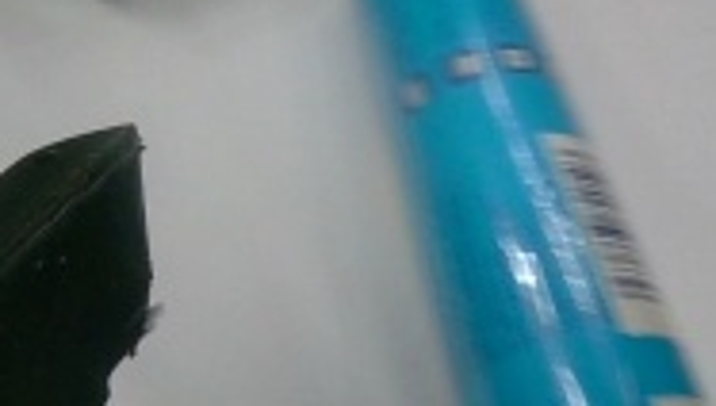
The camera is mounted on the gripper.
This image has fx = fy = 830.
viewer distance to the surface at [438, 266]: 22.7cm
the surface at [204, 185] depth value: 28.1cm
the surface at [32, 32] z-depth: 31.4cm
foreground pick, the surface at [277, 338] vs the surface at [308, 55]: the surface at [277, 338]
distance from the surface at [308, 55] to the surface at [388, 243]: 8.7cm
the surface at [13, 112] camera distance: 29.2cm
